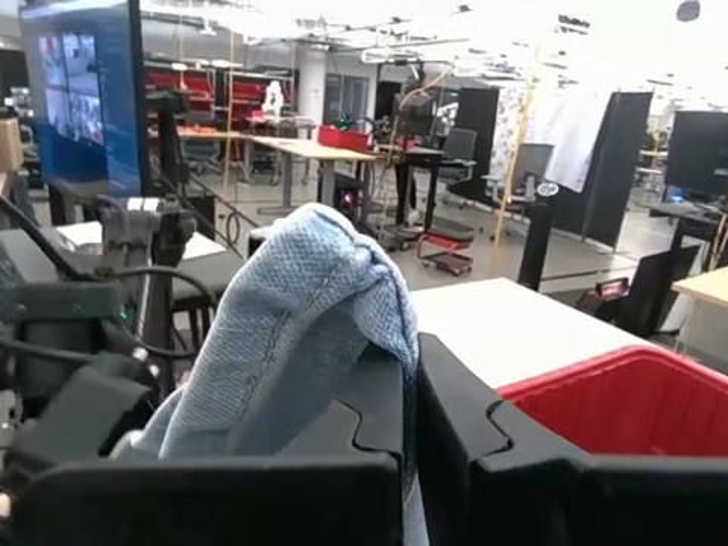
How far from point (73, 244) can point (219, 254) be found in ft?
1.032

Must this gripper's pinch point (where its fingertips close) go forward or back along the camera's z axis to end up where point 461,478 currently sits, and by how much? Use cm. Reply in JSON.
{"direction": "back", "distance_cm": 4.6}

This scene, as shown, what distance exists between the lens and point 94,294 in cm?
29.6

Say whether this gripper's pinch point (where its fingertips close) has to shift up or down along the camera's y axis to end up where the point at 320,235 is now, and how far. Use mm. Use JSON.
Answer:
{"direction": "up", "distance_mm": 27}

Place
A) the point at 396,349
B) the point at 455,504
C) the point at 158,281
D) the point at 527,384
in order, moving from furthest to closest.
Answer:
the point at 527,384 → the point at 158,281 → the point at 396,349 → the point at 455,504

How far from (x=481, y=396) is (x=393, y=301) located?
31 mm

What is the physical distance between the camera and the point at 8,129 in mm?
1709

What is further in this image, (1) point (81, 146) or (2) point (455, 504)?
(1) point (81, 146)

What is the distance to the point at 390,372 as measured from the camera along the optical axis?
0.084 meters

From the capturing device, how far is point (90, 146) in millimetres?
941

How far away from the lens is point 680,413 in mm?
669

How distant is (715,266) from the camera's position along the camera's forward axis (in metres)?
2.314

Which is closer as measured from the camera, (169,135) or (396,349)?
(396,349)

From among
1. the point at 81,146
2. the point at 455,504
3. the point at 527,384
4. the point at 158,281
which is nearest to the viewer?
the point at 455,504

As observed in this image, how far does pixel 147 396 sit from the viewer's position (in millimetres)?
247

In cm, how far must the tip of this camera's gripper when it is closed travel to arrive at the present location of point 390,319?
1.5

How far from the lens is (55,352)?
0.284 meters

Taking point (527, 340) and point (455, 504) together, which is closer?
point (455, 504)

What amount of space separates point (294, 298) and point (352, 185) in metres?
4.347

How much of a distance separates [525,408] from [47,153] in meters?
1.237

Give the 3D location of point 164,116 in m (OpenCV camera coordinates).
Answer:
(-0.509, -0.400, 1.237)

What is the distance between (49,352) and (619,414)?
0.699m

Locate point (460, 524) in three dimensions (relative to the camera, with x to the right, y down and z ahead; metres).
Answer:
(0.013, 0.033, 0.065)

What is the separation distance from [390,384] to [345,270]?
0.030 meters

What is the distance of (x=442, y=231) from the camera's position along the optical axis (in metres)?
4.086

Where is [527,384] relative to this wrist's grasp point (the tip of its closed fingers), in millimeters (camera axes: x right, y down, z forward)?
(191, 118, 493)

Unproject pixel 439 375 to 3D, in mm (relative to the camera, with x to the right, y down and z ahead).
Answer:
(13, 17, 83)
